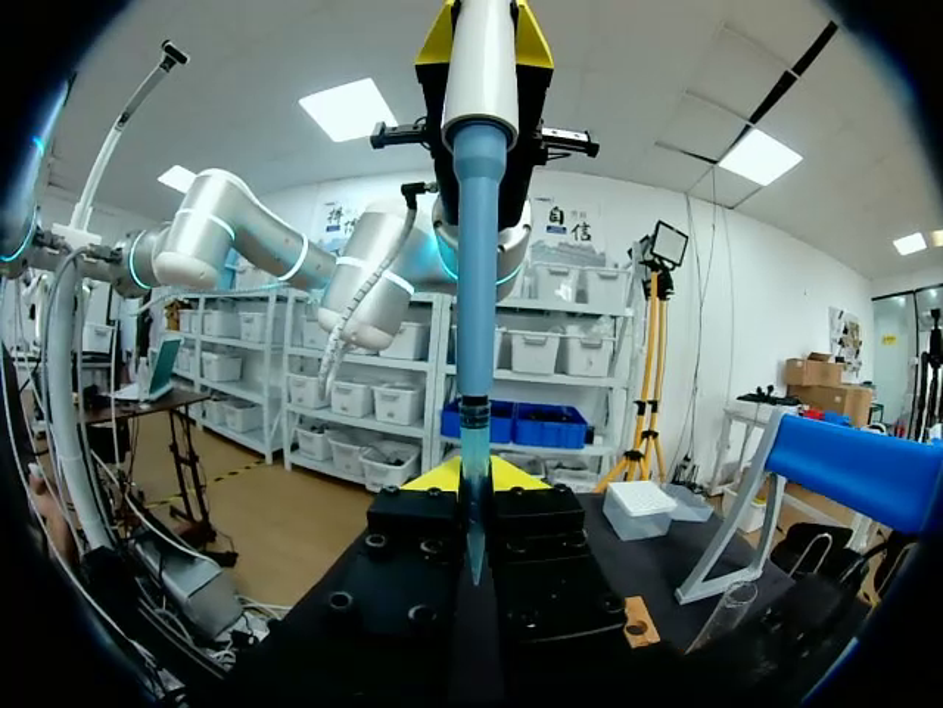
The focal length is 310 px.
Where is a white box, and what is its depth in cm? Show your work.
Pixel: (398, 401)
Edge pixels: (398, 384), (398, 424)
Span in pixels = 424 − 384 = 40 px
Real span ≈ 25.7 cm
Distance = focal length × real span ÷ span in pixels = 310 × 25.7 ÷ 40 = 199.2 cm
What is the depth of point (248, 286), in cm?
209.1
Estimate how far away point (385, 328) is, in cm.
32.8
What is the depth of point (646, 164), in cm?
192.3
